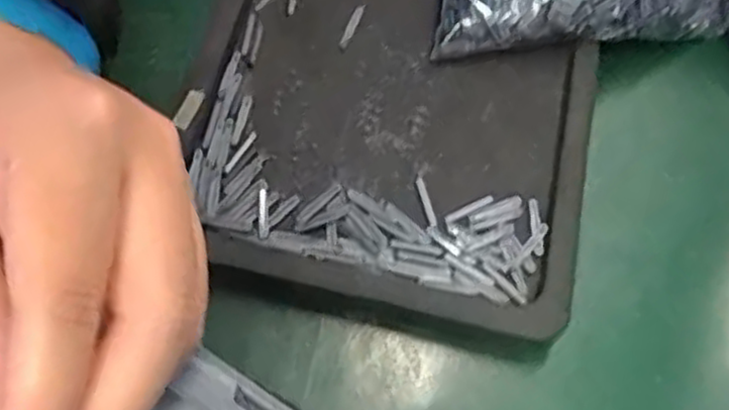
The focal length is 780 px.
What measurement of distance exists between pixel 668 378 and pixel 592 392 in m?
0.028

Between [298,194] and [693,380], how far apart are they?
155 mm

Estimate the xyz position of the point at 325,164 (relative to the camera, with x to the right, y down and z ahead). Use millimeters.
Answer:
(-15, -16, 298)

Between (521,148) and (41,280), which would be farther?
(521,148)

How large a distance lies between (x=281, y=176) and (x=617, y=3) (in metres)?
0.147

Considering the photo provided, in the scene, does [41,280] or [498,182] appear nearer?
[41,280]

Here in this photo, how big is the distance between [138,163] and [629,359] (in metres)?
0.194

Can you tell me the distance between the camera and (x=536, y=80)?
12.28 inches

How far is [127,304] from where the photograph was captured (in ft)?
0.546

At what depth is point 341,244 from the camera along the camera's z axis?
11.18 inches

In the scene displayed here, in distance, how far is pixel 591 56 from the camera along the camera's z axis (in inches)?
12.32

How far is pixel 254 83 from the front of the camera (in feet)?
1.011

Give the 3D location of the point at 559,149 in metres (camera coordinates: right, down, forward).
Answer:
(0.077, -0.022, 0.305)

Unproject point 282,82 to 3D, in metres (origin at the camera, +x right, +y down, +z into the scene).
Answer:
(-0.033, -0.050, 0.309)

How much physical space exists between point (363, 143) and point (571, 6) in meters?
0.098

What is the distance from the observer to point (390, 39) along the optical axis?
31.6 cm

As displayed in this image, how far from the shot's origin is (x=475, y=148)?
305 mm

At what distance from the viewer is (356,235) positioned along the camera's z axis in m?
0.285

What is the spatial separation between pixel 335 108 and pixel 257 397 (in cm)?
13.6

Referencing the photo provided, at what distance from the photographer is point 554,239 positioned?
287mm
